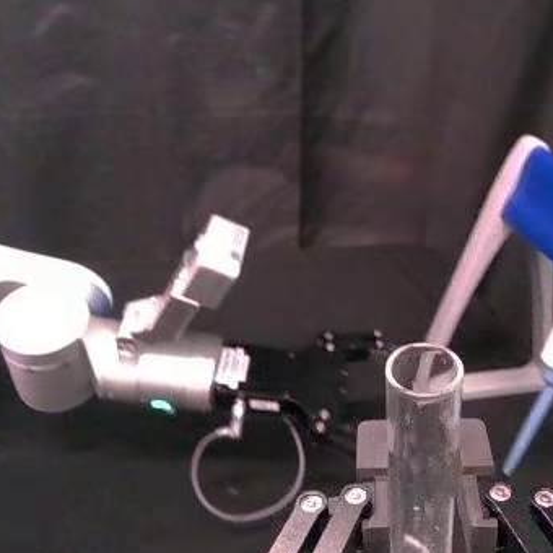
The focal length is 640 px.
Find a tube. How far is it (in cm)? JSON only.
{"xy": [423, 371], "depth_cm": 14.0}
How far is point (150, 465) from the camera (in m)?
0.533
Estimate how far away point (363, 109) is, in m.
0.866
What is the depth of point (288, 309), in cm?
78.5
